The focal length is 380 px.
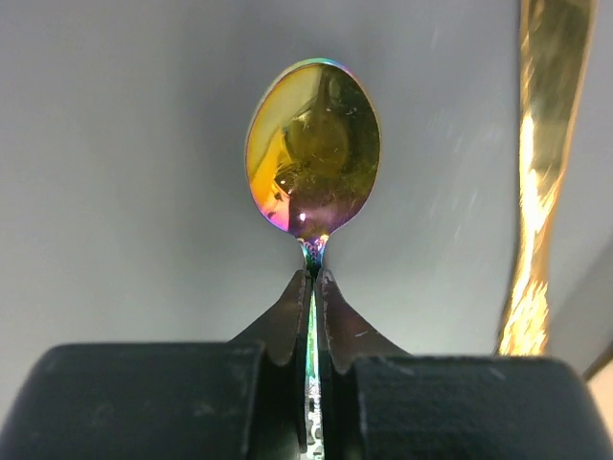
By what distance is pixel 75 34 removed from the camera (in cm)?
11.1

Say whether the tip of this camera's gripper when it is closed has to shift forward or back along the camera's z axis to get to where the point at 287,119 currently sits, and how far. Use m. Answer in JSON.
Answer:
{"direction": "back", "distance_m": 0.039}

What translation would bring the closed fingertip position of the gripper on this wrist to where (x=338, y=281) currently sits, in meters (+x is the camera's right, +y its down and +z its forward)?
(0.010, 0.002, 0.006)

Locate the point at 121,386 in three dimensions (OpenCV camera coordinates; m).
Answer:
(-0.017, 0.014, 0.032)

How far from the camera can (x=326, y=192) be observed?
0.12m

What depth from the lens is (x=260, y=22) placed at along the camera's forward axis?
0.11m

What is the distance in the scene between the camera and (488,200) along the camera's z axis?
0.14 m

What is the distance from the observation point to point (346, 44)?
11.2 centimetres

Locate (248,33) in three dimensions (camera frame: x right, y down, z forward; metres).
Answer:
(-0.019, -0.059, 0.111)

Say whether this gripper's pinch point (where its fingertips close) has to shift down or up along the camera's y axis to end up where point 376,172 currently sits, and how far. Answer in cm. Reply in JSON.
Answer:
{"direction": "up", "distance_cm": 3.8}

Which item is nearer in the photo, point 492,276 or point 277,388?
point 277,388

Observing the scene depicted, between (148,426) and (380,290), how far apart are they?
5.29 inches

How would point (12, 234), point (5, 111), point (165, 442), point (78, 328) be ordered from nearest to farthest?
point (165, 442) < point (5, 111) < point (12, 234) < point (78, 328)

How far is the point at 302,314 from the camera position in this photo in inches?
3.83

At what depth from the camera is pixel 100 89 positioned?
11.9 centimetres

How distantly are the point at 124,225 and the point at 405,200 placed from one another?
107 millimetres

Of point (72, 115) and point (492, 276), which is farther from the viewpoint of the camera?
point (492, 276)

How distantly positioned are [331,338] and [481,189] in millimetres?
88

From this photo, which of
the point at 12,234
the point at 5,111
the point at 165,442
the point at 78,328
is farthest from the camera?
the point at 78,328

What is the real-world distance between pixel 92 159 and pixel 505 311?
0.574ft

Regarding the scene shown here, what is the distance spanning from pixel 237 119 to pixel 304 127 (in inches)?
1.03

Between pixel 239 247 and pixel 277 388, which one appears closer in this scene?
pixel 277 388

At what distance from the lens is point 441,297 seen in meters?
0.16

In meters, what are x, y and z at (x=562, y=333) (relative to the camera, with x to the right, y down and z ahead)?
(0.114, 0.046, 0.168)

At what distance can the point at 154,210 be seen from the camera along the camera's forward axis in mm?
139

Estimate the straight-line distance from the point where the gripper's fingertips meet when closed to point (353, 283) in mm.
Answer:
18

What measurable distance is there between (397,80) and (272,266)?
83 millimetres
